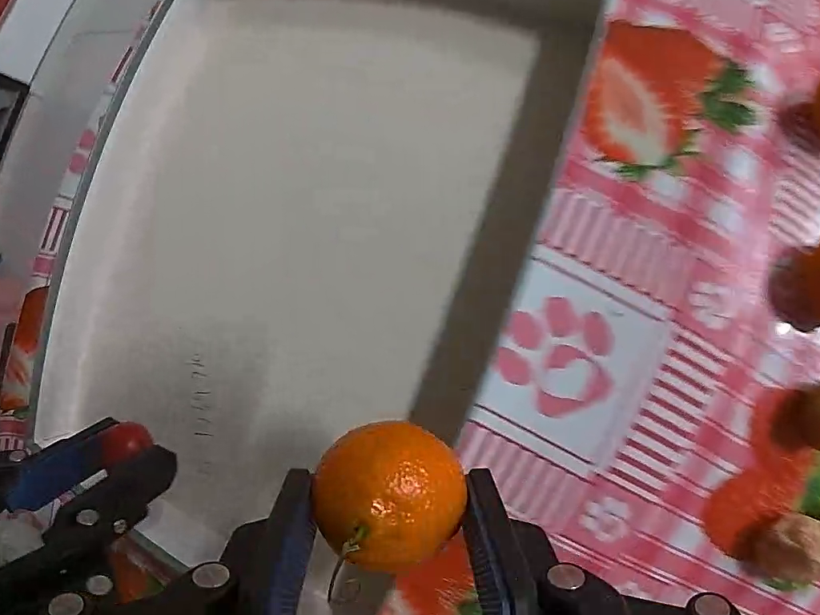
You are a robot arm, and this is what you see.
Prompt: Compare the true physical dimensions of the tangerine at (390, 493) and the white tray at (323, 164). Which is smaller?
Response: The tangerine.

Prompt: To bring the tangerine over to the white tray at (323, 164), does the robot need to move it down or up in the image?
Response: Up.

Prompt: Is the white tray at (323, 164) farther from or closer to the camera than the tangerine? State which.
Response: Farther.

